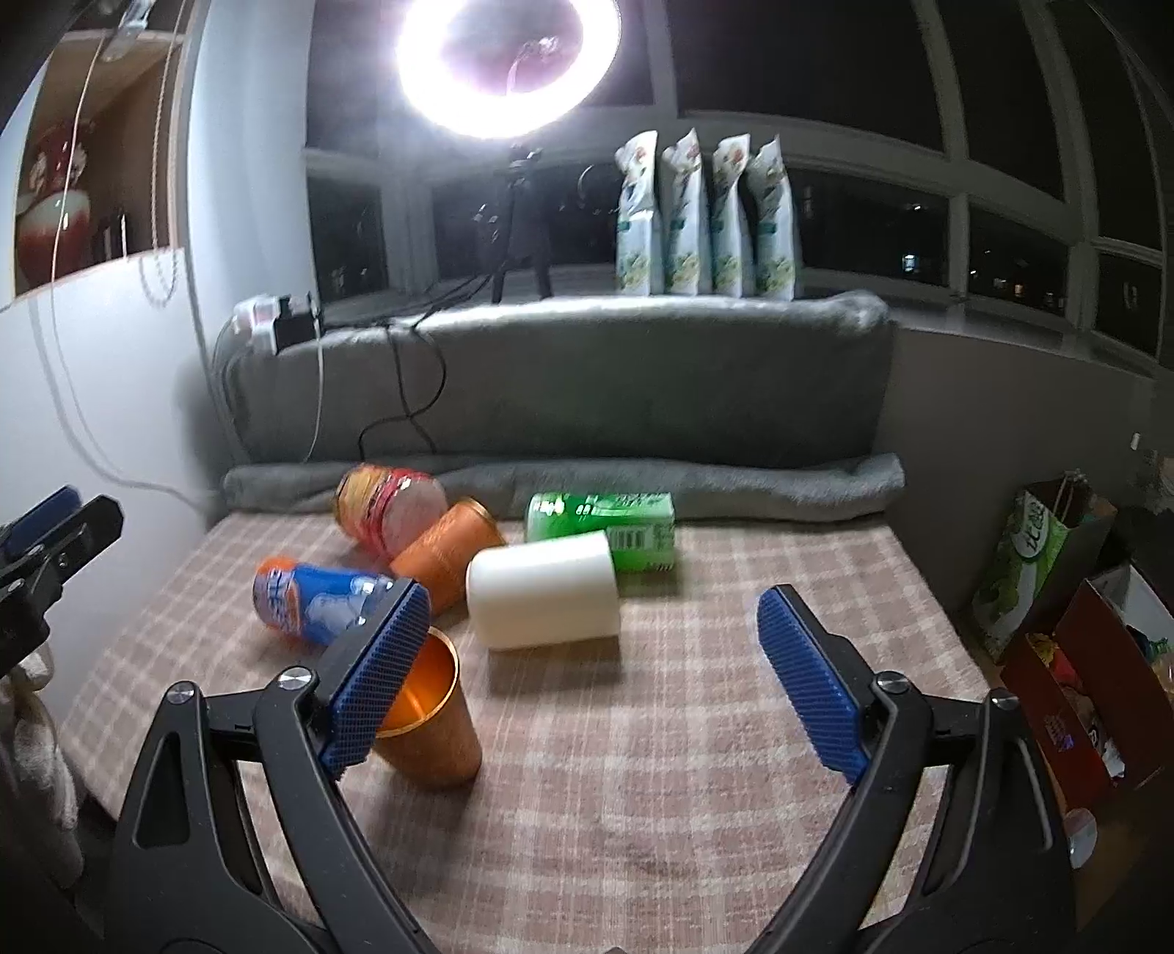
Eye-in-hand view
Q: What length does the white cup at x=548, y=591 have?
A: 9.6 cm
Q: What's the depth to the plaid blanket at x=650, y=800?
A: 19.1 cm
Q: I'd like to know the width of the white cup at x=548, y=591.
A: 6.8 cm
